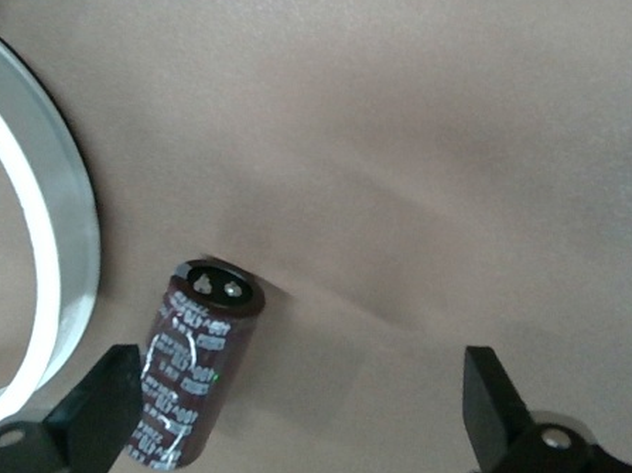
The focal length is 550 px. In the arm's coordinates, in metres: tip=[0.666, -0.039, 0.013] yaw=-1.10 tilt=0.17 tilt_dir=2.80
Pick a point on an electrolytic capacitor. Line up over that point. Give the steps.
Electrolytic capacitor: pixel (194, 364)
Where the gripper would land: (313, 340)
Offset right in the image ≈ -0.032 m
Offset up in the image ≈ 0.004 m
Image right, in the arm's axes = (cos(yaw), sin(yaw)) = (cos(-1.10), sin(-1.10)) = (0.454, -0.891)
Image up, in the arm's axes = (-sin(yaw), cos(yaw)) = (0.891, 0.454)
Move = offset right × image right + offset up × image up = -0.032 × (0.454, -0.891) + 0.004 × (0.891, 0.454) = (-0.011, 0.030) m
New position = tip + move = (0.666, -0.039) + (-0.011, 0.030) = (0.655, -0.009) m
Length of the move = √((-0.011)² + 0.030²) = 0.032 m
Lined up to begin with (within 0.02 m)? 0.032 ≥ 0.02, so no
